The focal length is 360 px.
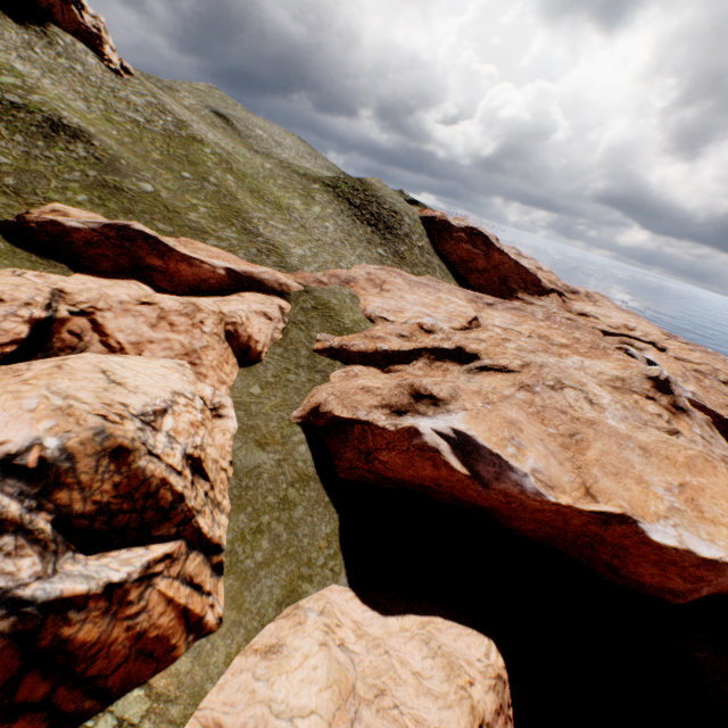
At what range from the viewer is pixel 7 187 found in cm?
2484

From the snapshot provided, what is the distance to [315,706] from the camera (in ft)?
37.2

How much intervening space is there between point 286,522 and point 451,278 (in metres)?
45.9

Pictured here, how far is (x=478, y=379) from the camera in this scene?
26.9 metres

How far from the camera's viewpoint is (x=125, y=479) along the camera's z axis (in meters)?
11.8

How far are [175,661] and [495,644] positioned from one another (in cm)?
1326

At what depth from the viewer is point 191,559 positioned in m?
13.2

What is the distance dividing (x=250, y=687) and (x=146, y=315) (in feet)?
57.4

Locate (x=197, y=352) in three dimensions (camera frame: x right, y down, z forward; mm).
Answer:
(-9450, -677, 20641)

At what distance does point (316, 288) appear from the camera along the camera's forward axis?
108 feet

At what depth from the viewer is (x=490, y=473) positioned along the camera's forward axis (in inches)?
741

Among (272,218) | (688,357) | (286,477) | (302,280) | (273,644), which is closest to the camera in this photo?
(273,644)

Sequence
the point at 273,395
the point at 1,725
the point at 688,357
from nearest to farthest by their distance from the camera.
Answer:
1. the point at 1,725
2. the point at 273,395
3. the point at 688,357

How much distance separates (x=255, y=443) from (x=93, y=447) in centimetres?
923

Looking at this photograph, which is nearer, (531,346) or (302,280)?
(302,280)

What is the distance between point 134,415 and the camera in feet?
41.8

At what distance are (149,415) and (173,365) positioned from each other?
5678 millimetres

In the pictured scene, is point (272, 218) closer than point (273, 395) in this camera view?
No

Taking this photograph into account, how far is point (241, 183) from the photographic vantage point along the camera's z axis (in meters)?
42.1

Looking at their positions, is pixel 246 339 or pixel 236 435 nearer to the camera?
pixel 236 435

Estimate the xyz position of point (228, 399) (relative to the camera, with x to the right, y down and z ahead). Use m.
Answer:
(-7.90, 2.08, 21.16)

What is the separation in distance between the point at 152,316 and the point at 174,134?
111 ft

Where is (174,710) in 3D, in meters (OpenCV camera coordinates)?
(-5.83, 10.66, 11.20)
